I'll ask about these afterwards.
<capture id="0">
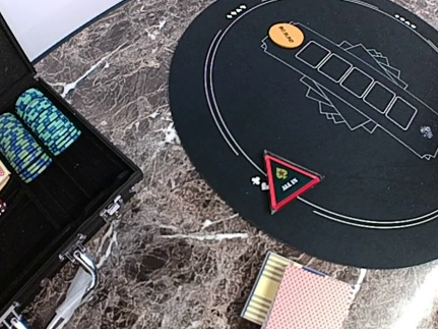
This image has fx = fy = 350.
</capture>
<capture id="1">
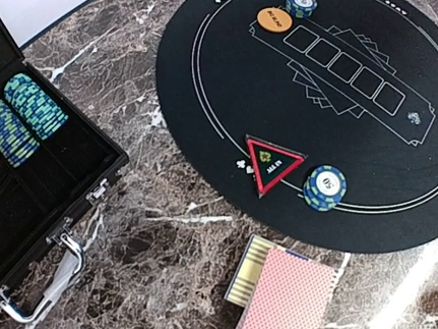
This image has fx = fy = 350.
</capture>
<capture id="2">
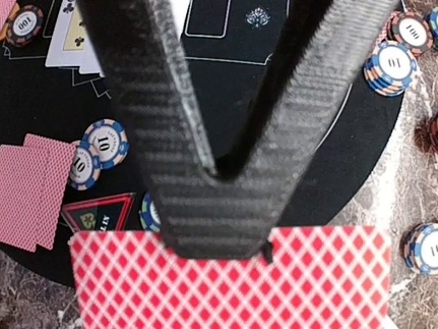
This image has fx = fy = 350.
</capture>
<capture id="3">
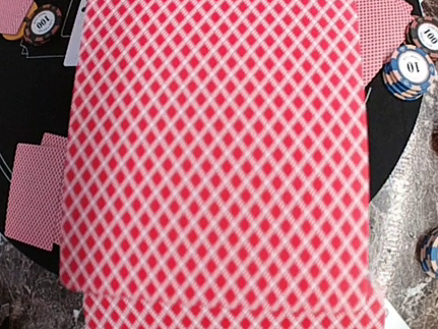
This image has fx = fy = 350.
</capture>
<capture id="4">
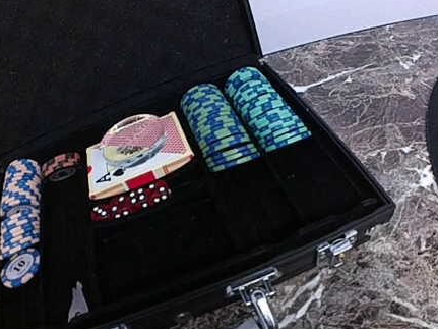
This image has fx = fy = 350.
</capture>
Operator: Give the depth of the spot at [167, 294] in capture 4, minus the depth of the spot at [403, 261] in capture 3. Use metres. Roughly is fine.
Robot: -0.05 m
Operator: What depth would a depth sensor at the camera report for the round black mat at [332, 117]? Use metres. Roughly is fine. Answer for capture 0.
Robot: approximately 0.40 m
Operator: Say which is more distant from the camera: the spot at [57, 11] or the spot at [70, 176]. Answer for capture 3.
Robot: the spot at [57, 11]
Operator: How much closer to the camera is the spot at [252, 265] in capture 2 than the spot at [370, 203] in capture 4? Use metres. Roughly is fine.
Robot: 0.13 m
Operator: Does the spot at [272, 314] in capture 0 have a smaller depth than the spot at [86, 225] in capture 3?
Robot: no
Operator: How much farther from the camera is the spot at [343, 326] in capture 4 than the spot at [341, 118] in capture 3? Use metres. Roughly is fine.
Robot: 0.12 m
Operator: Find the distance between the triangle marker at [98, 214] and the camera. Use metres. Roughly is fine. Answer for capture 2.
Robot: approximately 0.26 m
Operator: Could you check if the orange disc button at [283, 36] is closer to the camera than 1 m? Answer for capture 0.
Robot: yes
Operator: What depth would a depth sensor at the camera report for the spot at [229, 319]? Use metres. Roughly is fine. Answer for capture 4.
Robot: approximately 0.20 m
